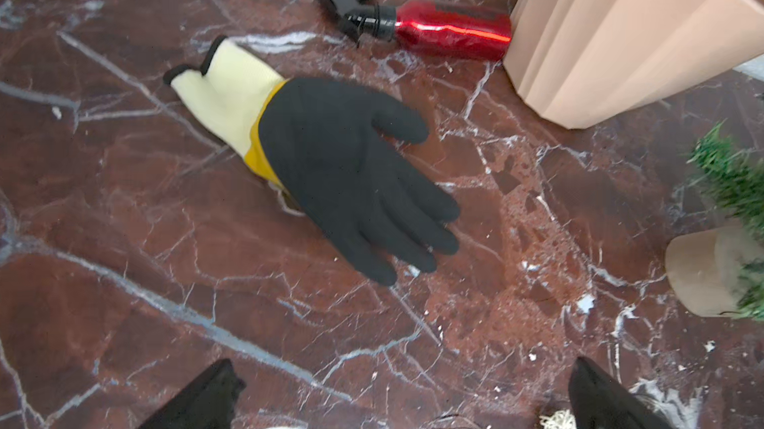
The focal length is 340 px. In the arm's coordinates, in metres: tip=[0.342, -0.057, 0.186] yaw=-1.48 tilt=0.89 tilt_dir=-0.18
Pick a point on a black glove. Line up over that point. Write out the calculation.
Black glove: at (355, 178)
Where the gripper would land: (327, 345)
Offset right in the image ≈ 0.009 m
Offset up in the image ≈ 0.110 m
Image right, in the arm's axes = (cos(yaw), sin(yaw)) = (cos(-1.48), sin(-1.48)) = (0.091, -0.996)
Image up, in the arm's axes = (-sin(yaw), cos(yaw)) = (0.996, 0.091)
Move = offset right × image right + offset up × image up = 0.009 × (0.091, -0.996) + 0.110 × (0.996, 0.091) = (0.110, 0.001) m
New position = tip + move = (0.342, -0.057) + (0.110, 0.001) = (0.452, -0.056) m
Length of the move = √(0.110² + 0.001²) = 0.110 m
Already lined up (within 0.02 m)? 0.110 ≥ 0.02, so no
